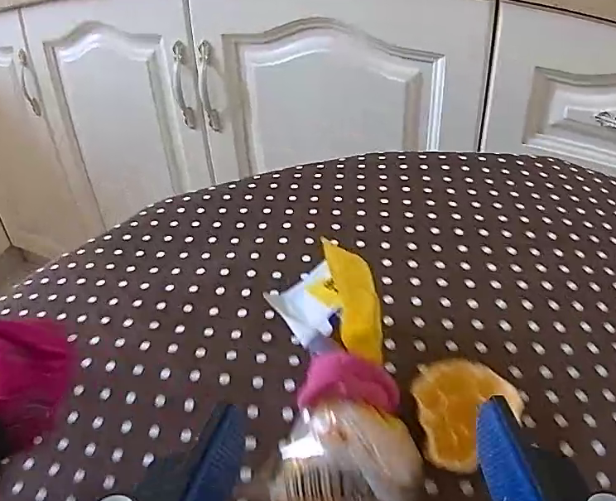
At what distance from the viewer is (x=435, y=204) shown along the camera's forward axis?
25.7 centimetres

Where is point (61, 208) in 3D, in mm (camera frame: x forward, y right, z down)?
(1083, -570, -102)

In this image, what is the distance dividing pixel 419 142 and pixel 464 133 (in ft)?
0.197

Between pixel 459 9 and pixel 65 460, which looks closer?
pixel 65 460

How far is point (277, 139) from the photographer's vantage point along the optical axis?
0.716 metres

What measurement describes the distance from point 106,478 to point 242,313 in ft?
0.284

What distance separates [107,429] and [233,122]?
61.8 cm

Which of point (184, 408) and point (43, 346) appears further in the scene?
point (184, 408)

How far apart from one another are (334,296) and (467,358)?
2.26 inches

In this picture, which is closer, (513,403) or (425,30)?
(513,403)

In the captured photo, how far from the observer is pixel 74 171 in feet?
3.207

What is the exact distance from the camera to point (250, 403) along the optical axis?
0.564 ft

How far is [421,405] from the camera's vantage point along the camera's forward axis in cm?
15.4

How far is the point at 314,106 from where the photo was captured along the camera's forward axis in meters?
0.658

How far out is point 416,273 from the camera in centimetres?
21.9

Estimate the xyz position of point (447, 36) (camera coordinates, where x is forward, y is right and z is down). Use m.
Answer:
(0.522, 0.150, -0.242)

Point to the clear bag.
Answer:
(348, 469)

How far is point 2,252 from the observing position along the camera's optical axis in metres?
1.300
